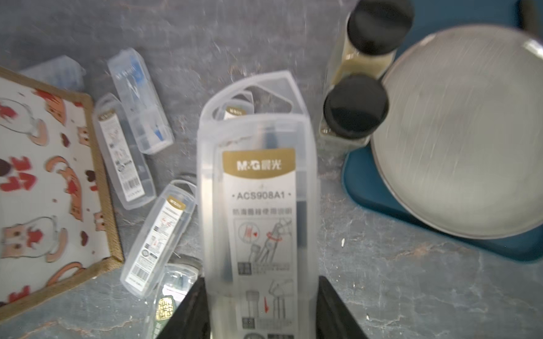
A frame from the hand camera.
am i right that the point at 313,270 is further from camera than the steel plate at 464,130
No
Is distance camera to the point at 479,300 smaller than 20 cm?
No
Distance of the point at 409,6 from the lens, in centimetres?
15.0 cm
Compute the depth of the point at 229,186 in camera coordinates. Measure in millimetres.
71 mm
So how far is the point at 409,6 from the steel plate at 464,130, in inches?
6.2 in
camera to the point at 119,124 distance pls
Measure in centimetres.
25.3 cm
